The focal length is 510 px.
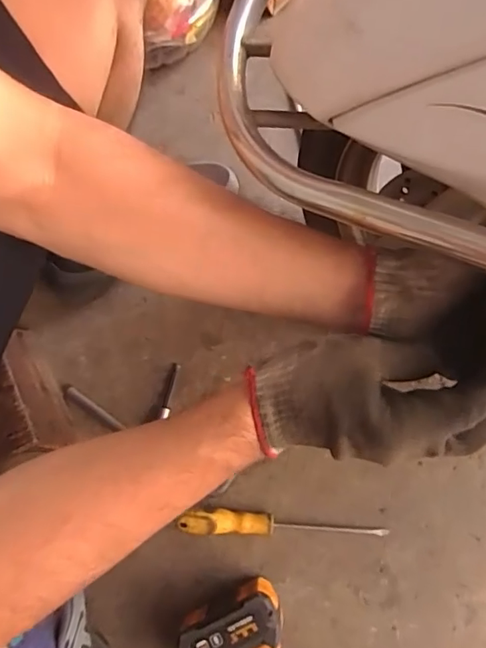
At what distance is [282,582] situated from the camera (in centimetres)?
60.3

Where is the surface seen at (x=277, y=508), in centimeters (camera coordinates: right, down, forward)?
(4.2, 22.4, 61.7)

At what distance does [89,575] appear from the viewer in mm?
290

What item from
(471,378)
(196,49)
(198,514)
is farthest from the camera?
(196,49)

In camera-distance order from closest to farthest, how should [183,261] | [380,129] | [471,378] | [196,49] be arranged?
1. [380,129]
2. [471,378]
3. [183,261]
4. [196,49]

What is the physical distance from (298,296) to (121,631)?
49.9 cm

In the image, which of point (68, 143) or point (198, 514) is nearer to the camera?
point (68, 143)

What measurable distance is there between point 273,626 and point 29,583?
0.34m

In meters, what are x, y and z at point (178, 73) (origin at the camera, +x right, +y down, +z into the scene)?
(-0.100, -0.390, 0.790)

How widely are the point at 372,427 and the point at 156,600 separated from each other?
465 mm

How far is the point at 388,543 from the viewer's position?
1.990 feet

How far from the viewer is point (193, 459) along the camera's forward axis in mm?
296

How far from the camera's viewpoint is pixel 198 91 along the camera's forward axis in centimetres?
77.6

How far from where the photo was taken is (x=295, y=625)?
0.59m

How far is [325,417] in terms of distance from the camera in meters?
0.29

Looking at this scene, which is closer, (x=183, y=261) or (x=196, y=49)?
(x=183, y=261)

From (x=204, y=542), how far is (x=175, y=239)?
0.44 m

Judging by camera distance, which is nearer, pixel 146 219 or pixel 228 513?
pixel 146 219

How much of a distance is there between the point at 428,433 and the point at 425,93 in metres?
0.17

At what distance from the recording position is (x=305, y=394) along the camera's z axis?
0.29 m

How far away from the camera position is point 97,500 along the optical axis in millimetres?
289

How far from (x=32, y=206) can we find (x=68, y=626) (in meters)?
0.42

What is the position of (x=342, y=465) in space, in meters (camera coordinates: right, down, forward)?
(0.123, 0.176, 0.630)
